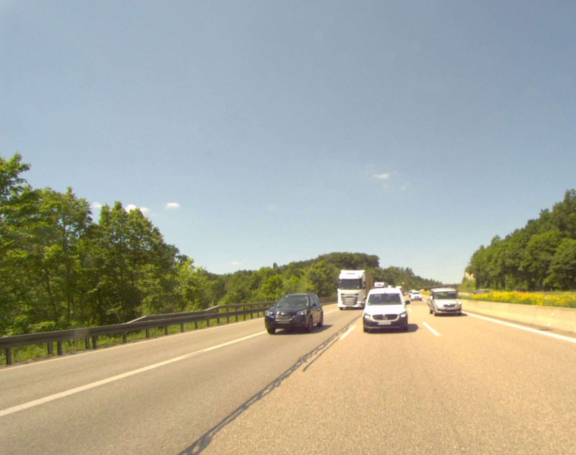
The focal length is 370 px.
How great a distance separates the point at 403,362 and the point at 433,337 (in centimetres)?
469

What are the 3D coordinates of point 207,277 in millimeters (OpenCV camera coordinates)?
(-6566, 4663, 34881)

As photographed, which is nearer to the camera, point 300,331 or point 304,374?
point 304,374

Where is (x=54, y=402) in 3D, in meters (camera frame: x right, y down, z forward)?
(-3.86, 3.05, 7.07)

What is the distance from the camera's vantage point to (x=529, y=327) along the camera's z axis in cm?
1298

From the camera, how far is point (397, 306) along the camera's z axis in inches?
589

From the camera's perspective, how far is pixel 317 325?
1773cm

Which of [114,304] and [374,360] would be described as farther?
[114,304]

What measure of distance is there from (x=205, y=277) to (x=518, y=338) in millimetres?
28467

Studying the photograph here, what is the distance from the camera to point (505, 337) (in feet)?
34.6

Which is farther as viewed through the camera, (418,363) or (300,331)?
(300,331)

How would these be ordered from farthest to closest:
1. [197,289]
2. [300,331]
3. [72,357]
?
[197,289] → [300,331] → [72,357]

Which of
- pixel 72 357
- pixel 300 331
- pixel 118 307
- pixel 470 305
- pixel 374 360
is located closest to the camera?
pixel 374 360

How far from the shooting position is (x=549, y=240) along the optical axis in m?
62.1

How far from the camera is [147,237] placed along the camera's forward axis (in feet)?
92.5

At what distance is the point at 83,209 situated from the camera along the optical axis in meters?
27.0

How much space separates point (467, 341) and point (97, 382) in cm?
963

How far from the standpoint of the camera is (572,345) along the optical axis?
328 inches

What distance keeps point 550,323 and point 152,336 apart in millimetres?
16633

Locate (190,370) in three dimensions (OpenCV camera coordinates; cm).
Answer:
(-219, 340, 905)

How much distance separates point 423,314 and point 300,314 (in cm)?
1207

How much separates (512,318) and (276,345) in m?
11.6

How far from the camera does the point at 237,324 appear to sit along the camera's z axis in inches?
904
